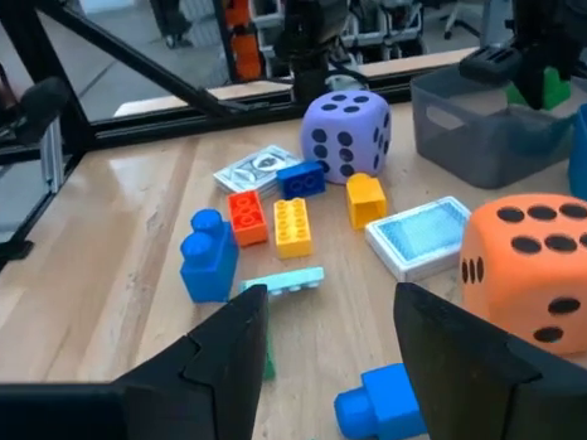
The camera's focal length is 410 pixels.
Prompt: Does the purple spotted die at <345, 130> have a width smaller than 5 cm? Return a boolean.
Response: false

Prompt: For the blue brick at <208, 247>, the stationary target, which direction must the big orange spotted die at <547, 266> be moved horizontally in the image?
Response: left

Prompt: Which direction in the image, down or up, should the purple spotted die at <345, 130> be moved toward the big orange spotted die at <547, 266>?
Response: down

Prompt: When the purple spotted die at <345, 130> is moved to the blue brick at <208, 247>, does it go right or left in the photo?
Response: left

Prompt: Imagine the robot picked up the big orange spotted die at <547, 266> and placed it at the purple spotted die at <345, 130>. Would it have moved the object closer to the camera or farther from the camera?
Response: farther

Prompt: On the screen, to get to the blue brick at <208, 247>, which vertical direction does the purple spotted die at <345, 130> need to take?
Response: down

